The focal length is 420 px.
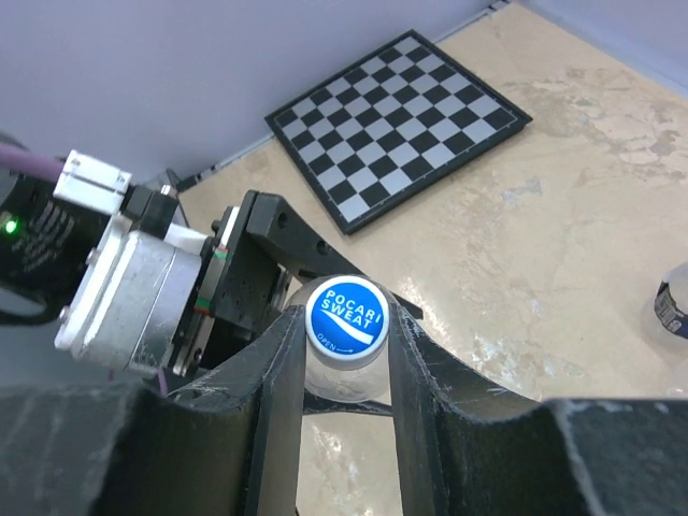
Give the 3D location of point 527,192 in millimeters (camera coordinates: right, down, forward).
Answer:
(233, -95, 562)

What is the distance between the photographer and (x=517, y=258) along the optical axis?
20.49 inches

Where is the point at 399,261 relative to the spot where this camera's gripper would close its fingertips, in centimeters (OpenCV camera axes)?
(6.3, -2.1, 41.0)

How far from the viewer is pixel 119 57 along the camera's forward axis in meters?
0.590

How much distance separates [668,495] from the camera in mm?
30

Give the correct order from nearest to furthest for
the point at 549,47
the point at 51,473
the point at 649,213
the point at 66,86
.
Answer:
the point at 51,473 → the point at 649,213 → the point at 66,86 → the point at 549,47

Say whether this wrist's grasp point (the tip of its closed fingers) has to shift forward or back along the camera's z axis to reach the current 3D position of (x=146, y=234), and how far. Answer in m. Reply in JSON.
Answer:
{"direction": "back", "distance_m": 0.020}

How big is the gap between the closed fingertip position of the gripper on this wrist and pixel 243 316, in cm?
7.6

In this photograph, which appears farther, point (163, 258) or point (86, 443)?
point (163, 258)

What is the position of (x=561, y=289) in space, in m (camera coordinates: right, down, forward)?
(0.243, 0.029, 0.489)

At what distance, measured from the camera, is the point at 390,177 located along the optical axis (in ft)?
1.985

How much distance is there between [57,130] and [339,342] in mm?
689

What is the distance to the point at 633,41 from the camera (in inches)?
24.94

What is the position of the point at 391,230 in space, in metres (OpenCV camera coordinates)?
(0.054, -0.047, 0.585)

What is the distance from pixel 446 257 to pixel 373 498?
49.2 cm

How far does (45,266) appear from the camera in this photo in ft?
0.592

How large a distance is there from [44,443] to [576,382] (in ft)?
1.620

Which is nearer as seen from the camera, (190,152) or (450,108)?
(450,108)

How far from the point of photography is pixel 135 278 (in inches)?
4.88

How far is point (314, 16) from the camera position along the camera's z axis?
67.8 centimetres

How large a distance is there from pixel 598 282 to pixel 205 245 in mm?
456

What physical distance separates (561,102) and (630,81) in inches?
3.92

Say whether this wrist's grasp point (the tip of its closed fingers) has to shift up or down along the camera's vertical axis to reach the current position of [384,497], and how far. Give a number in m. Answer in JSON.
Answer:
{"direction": "down", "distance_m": 0.018}

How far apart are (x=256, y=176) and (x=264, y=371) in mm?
659

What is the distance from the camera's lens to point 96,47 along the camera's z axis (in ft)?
1.866

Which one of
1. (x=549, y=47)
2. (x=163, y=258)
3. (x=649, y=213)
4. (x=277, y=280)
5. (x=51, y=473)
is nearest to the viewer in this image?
(x=51, y=473)

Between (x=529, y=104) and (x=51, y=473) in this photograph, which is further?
(x=529, y=104)
